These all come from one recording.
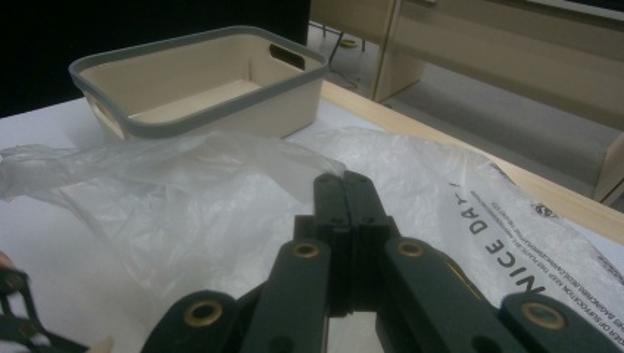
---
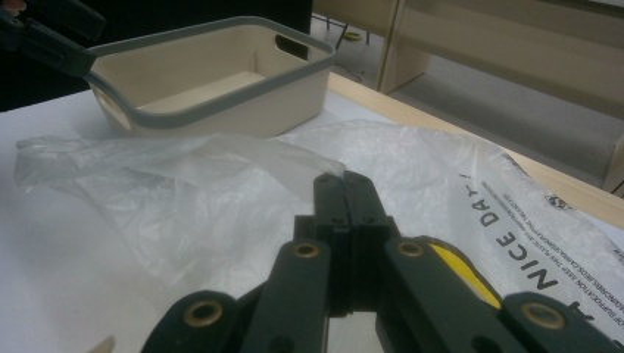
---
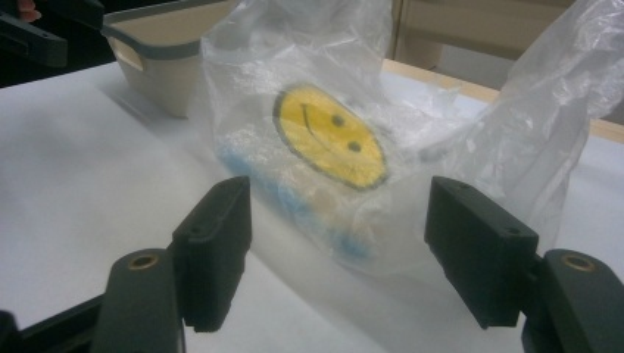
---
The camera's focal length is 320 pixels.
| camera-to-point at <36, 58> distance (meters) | 0.231 |
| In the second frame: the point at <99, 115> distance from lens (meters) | 0.423 |
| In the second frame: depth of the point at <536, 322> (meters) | 0.053 |
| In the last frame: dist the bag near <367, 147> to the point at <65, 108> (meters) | 0.396 |
